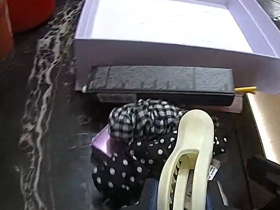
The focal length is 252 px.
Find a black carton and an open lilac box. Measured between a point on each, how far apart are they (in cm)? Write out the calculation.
Black carton: pixel (159, 84), depth ~ 19.2 cm
Open lilac box: pixel (179, 24), depth ~ 32.6 cm
Gap in the image plane ~ 10.5 cm
Depth gap = 32.6 - 19.2 = 13.4 cm
Straight-line distance = sqrt(gap in the image plane**2 + depth gap**2) = sqrt(10.5**2 + 13.4**2) = 17.0 cm
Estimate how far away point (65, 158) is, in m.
0.182
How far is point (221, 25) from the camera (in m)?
0.352
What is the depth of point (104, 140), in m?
0.166
